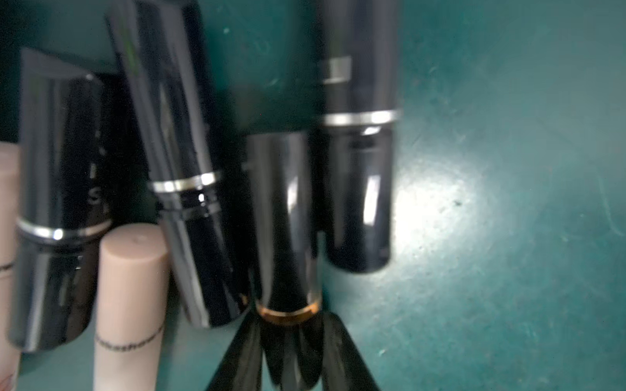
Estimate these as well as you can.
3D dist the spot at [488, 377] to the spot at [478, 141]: 0.10 meters
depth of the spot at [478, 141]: 0.08 meters
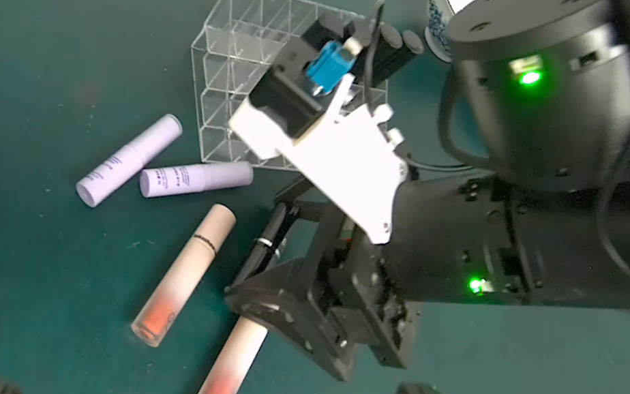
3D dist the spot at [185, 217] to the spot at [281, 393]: 0.12 meters
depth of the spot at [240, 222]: 0.32 meters
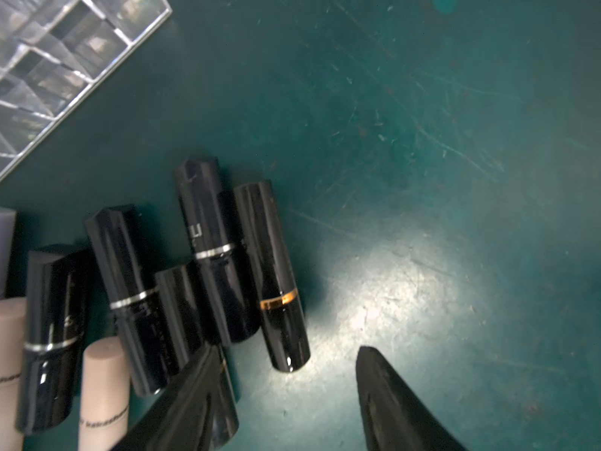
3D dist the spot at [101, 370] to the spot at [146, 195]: 0.08 meters
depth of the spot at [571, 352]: 0.14 meters
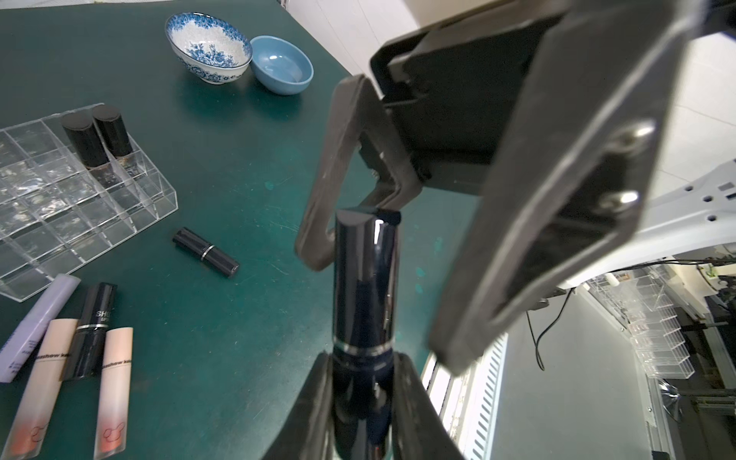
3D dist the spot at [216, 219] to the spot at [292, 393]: 0.22 meters
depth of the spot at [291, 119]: 0.47 meters
